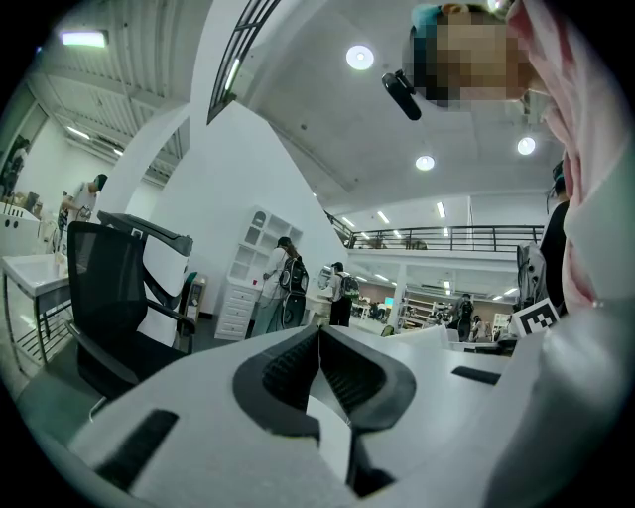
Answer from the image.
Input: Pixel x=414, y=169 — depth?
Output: It's 4.39 meters away.
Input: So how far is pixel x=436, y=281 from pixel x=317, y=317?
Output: About 5.06 meters apart.
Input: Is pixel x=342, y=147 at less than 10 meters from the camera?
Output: Yes
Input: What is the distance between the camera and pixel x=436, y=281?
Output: Its depth is about 4.81 meters.
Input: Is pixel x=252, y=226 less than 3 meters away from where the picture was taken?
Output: Yes
